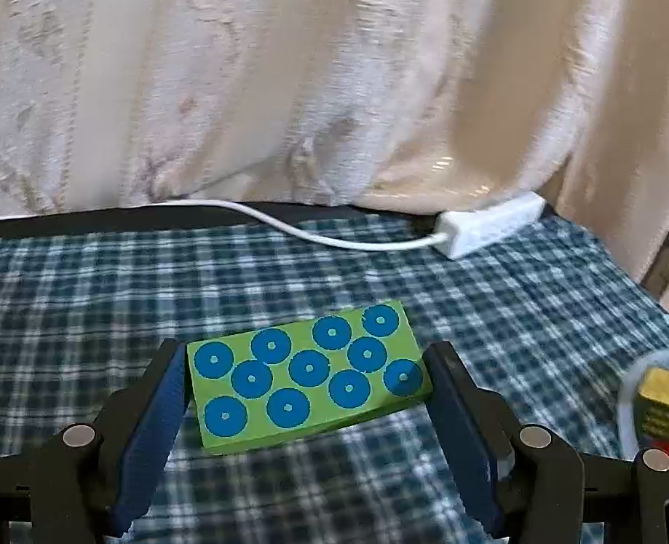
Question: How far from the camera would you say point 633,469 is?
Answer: Around 0.067 meters.

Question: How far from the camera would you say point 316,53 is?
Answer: Around 0.337 meters.

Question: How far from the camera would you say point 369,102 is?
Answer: Around 0.373 meters.

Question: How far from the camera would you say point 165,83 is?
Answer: Around 0.368 meters.

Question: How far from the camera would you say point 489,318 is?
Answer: Around 0.402 meters.

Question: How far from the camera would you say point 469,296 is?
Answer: Around 0.425 meters.

